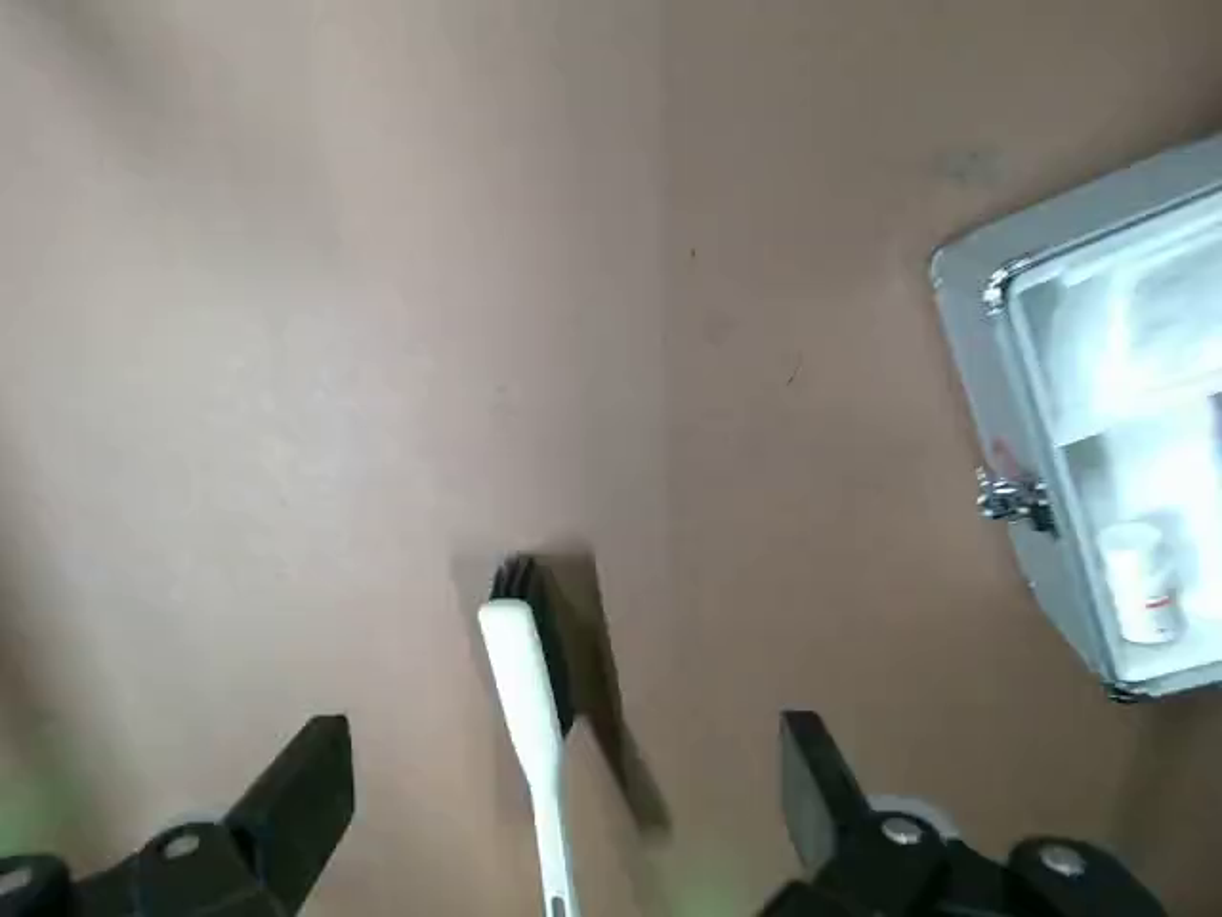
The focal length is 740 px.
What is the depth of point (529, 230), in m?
0.462
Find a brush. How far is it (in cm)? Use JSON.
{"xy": [520, 629], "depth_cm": 50.2}
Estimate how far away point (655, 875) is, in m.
0.637
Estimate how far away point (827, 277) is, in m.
0.448
